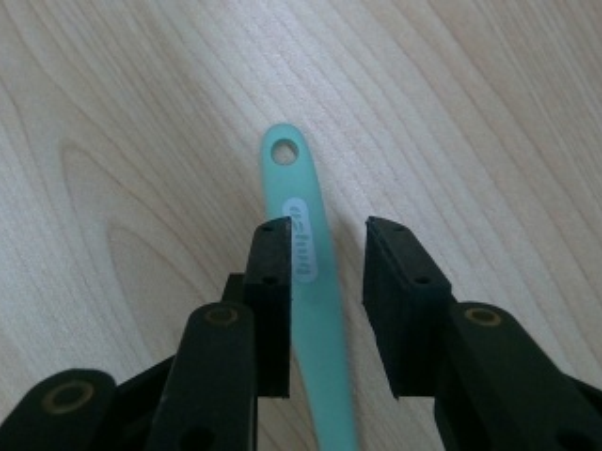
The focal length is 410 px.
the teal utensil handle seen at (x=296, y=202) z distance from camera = 123mm
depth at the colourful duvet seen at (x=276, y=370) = colourful duvet not found
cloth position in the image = no cloth in view
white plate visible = no
